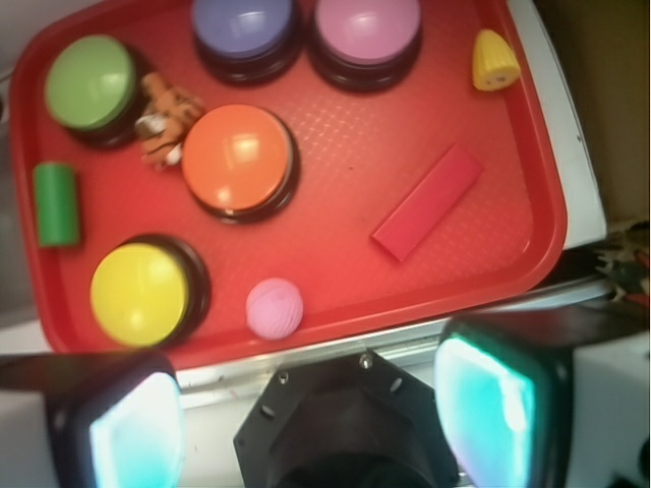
Input: What depth does the camera see the red tray near (335, 244) at?
A) 5.9 inches
B) 10.1 inches
Output: B) 10.1 inches
Input: Looking at this photo, what's the depth of pixel (374, 95)?
A) 2.5 inches
B) 5.0 inches
C) 10.0 inches
D) 20.0 inches
Output: C) 10.0 inches
Input: how far the counter near (569, 194) from the red tray near (335, 244)
A) 7.4 inches
B) 13.9 inches
Output: A) 7.4 inches
Input: If I'm looking through this camera, how far away is pixel (293, 227)?
A) 19.5 inches
B) 10.2 inches
Output: B) 10.2 inches
Input: Report the point-to-point distance between pixel (100, 306) and pixel (511, 240).
A) 7.4 inches
B) 12.1 inches
C) 2.8 inches
D) 4.5 inches
Output: B) 12.1 inches
Input: Please report the distance between the lens and the counter near (569, 194).
A) 9.8 inches
B) 4.5 inches
C) 6.7 inches
Output: A) 9.8 inches
